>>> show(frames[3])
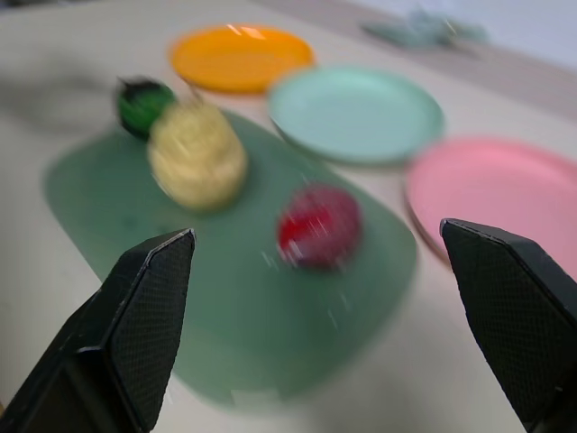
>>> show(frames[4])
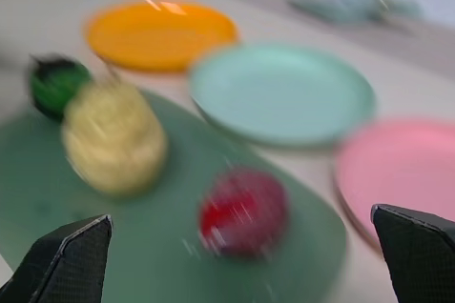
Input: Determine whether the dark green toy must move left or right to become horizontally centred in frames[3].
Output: right
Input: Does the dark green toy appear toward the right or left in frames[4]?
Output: left
